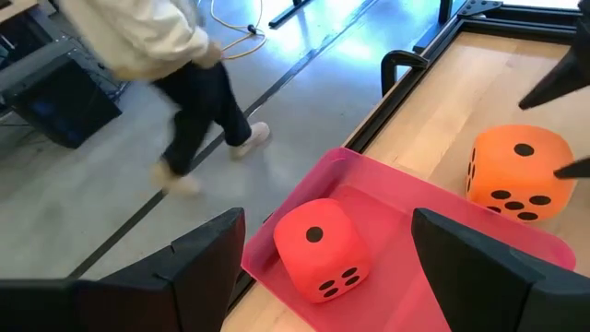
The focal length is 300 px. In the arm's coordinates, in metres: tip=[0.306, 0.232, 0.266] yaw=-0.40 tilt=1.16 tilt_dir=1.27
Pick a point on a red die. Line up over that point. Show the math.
Red die: pixel (323, 249)
Where the gripper would land: below the picture
Gap right in the picture ≈ -0.022 m
Gap up in the picture ≈ 0.084 m
Picture right, in the arm's axes = (cos(yaw), sin(yaw)) = (cos(-0.40), sin(-0.40)) = (0.921, -0.389)
Picture up, in the arm's axes = (-sin(yaw), cos(yaw)) = (0.389, 0.921)
Move = gap right × picture right + gap up × picture up = -0.022 × (0.921, -0.389) + 0.084 × (0.389, 0.921) = (0.012, 0.086) m
Goal = tip + move = (0.306, 0.232) + (0.012, 0.086) = (0.318, 0.318) m
Length of the move = √(0.012² + 0.086²) = 0.087 m
Lined up before the move (within 0.02 m)? 0.087 ≥ 0.02, so no
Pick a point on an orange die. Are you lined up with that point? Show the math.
Orange die: pixel (519, 152)
Where the gripper would land: below the picture
Gap right in the picture ≈ 0.198 m
Gap up in the picture ≈ 0.178 m
Picture right, in the arm's axes = (cos(yaw), sin(yaw)) = (cos(-0.40), sin(-0.40)) = (0.921, -0.389)
Picture up, in the arm's axes = (-sin(yaw), cos(yaw)) = (0.389, 0.921)
Move = gap right × picture right + gap up × picture up = 0.198 × (0.921, -0.389) + 0.178 × (0.389, 0.921) = (0.252, 0.087) m
Goal = tip + move = (0.306, 0.232) + (0.252, 0.087) = (0.558, 0.319) m
Length of the move = √(0.252² + 0.087²) = 0.267 m
Lined up (within 0.02 m)? 0.267 ≥ 0.02, so no
